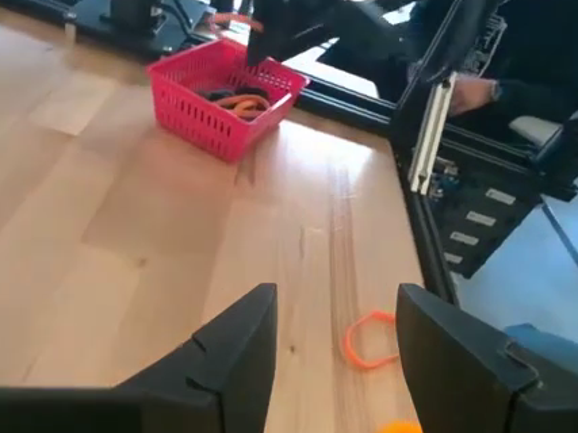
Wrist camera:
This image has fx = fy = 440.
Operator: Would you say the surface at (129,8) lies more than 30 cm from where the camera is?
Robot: Yes
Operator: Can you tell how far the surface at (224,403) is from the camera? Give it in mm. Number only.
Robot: 58
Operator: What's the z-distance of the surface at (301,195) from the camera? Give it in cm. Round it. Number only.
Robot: 43
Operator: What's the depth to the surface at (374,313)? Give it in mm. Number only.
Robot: 345
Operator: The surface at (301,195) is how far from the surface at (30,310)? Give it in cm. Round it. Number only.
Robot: 25
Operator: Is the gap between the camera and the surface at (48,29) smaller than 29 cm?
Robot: No
